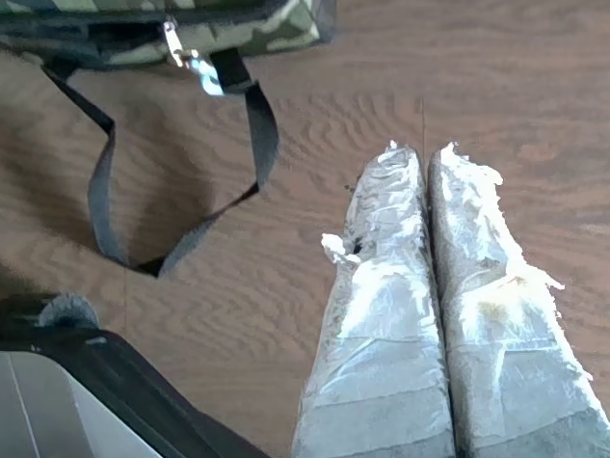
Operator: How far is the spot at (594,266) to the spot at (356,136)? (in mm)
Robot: Best guess: 265 millimeters.
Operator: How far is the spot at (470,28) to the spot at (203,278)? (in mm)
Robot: Best guess: 366 millimeters.
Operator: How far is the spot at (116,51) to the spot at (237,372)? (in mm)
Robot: Best guess: 325 millimeters.
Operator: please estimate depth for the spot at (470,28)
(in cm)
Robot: It's roughly 59.6 centimeters from the lens.
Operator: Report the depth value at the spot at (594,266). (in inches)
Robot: 22.6 inches or so.
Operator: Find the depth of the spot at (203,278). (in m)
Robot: I'd say 0.644 meters.
